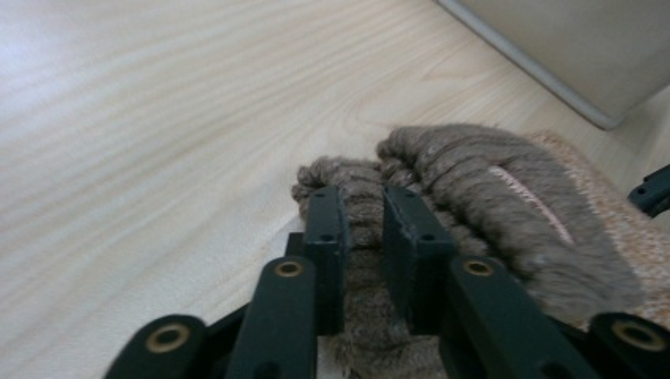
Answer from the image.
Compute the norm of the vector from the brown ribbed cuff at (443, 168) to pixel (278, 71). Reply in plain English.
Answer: Around 0.128 m, point to point.
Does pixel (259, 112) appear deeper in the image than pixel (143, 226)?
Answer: Yes
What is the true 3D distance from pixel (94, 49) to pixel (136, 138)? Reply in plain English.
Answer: Approximately 0.063 m.
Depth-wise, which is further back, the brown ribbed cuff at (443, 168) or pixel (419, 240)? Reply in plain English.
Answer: I'd go with the brown ribbed cuff at (443, 168).
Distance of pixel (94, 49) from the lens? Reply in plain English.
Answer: The depth is 0.182 m.
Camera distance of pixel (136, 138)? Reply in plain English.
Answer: Approximately 0.164 m.
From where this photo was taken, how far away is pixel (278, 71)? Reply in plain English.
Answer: Estimated at 0.210 m.
